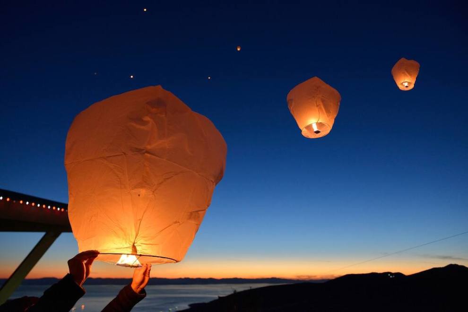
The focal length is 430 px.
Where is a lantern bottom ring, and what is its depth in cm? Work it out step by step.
Pixel: (133, 259)
Edge pixels: (97, 258), (177, 261)
Span in pixels = sqrt((177 - 97)^2 + (261 - 258)^2) = 80 px
Real span ≈ 31.0 cm
Depth = focal length * real span / span in pixels = 430 * 31.0 / 80 = 166.6 cm
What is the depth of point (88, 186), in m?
1.656
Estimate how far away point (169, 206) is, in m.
1.654
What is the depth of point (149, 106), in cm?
168.0
